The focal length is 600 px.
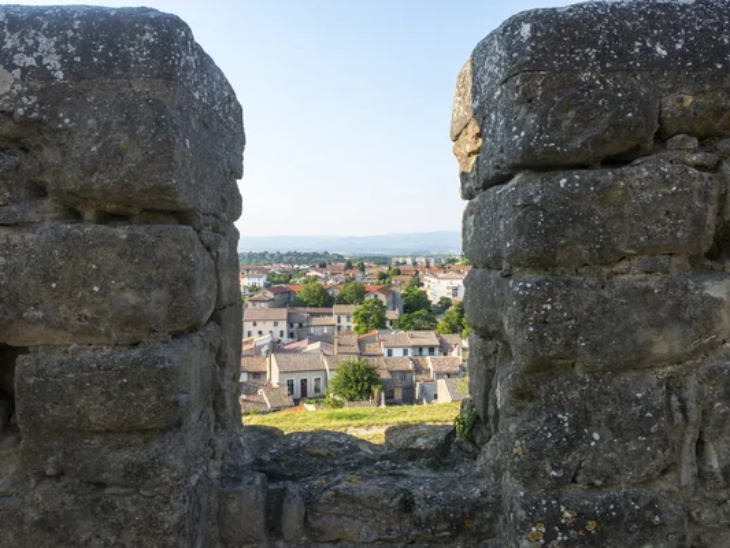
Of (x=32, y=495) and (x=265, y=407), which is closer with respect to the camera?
(x=32, y=495)

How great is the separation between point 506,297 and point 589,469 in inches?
28.3

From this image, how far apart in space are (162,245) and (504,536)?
1.83 metres

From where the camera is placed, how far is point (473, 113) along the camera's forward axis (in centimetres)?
275

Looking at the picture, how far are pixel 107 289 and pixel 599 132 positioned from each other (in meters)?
1.91

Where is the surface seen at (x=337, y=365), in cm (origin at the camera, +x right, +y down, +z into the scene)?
(-136, 450, 2948)

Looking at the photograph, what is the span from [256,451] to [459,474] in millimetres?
980

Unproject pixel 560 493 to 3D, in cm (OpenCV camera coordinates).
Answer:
(75, 84, 230)

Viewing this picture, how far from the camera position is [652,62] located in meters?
2.27

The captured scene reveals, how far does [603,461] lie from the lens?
2292mm

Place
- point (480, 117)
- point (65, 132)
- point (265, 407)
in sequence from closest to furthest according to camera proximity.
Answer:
1. point (65, 132)
2. point (480, 117)
3. point (265, 407)

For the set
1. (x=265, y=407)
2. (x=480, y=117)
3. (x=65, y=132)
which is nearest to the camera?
(x=65, y=132)

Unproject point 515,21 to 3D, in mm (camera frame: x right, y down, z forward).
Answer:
(576, -966, 2297)

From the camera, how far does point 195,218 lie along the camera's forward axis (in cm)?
240

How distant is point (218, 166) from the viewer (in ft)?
8.81

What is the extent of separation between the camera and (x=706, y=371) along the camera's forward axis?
7.62 feet

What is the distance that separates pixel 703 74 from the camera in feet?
7.47

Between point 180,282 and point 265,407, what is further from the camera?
point 265,407

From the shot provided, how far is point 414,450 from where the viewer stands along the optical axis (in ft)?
9.87

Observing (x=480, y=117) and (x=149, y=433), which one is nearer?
(x=149, y=433)

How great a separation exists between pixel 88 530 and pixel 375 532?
1.16 meters

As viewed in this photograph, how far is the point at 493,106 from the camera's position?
8.10 feet

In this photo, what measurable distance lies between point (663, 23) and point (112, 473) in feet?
8.78
